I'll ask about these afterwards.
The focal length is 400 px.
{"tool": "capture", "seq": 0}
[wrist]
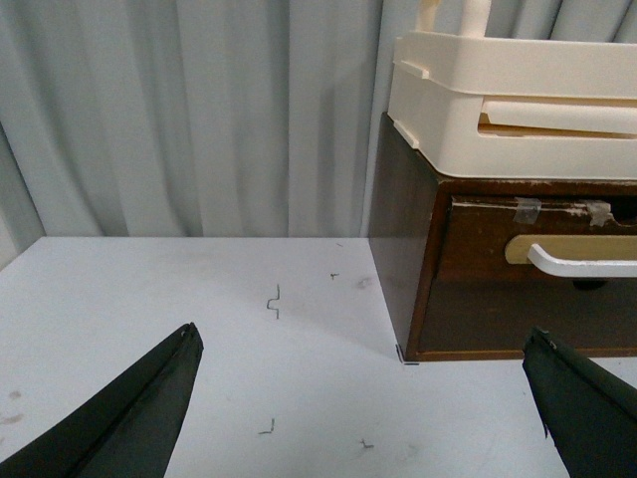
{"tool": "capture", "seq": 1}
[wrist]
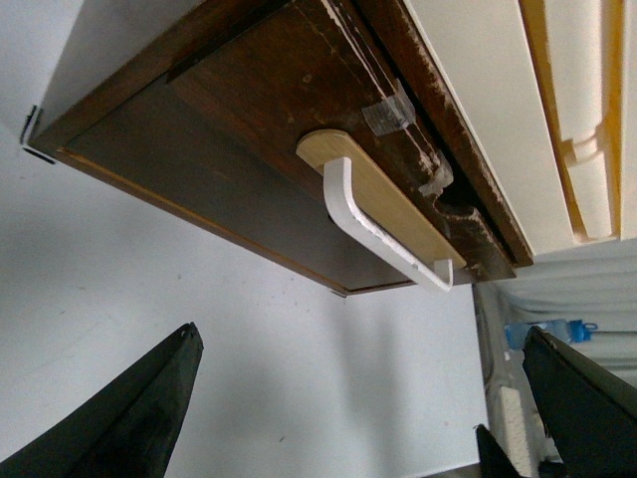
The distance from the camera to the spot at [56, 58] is 25 cm.
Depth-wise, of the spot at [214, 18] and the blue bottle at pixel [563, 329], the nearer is the spot at [214, 18].
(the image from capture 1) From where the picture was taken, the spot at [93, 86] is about 18 cm away.
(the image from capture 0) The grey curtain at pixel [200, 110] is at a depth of 56 cm.
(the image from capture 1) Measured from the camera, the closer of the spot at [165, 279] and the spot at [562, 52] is the spot at [562, 52].
